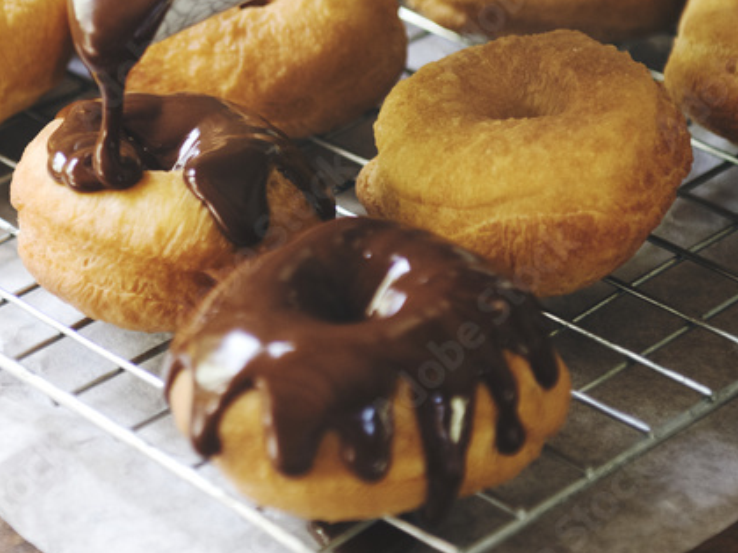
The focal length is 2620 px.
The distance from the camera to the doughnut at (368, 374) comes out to 18.5 inches.
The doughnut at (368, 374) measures 2.9 inches across.
